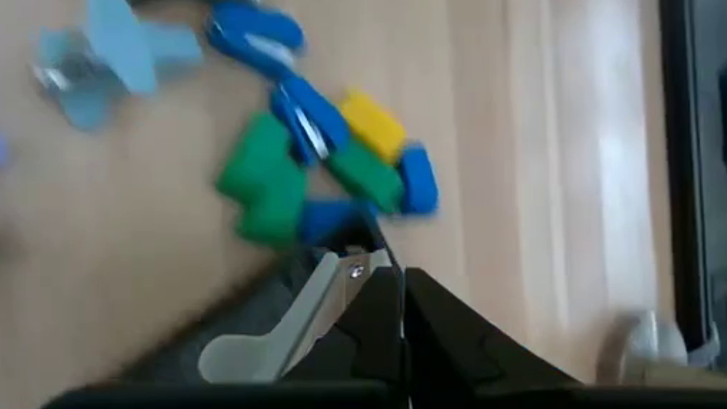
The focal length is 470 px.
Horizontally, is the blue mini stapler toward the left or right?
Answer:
Left.
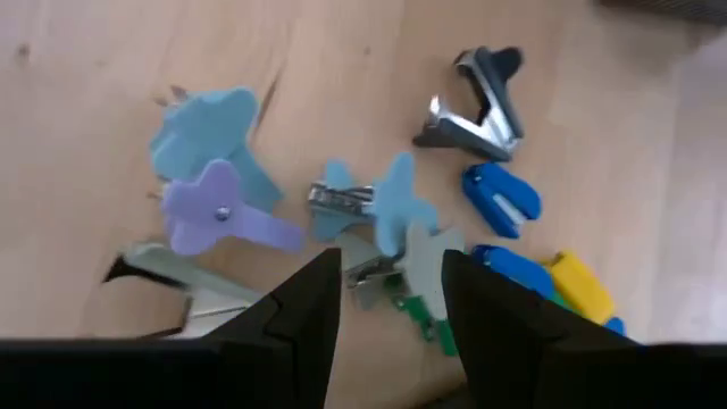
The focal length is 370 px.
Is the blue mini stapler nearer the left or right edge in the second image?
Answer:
Right.
